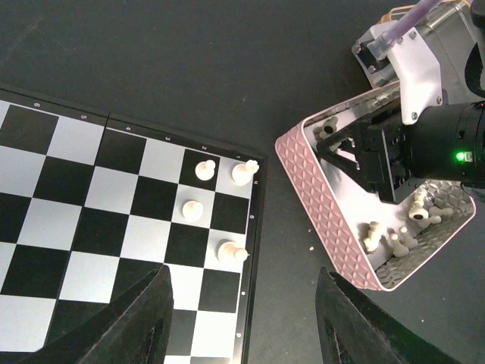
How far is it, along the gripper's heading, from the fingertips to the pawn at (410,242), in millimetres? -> 191 mm ahead.
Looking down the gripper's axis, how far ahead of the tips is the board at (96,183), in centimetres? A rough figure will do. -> Around 12 cm forward.
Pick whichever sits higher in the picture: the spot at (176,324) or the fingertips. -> In the picture, the fingertips appear higher than the spot at (176,324).
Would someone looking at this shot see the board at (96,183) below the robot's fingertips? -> No.
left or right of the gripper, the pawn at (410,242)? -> Right for the pawn at (410,242).
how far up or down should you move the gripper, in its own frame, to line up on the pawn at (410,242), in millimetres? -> The gripper's vertical error to the pawn at (410,242), expressed in its own frame, is 123 mm down.
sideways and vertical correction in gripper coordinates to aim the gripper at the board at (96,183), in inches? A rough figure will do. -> It's 4 in left and 1 in down in the gripper's frame.
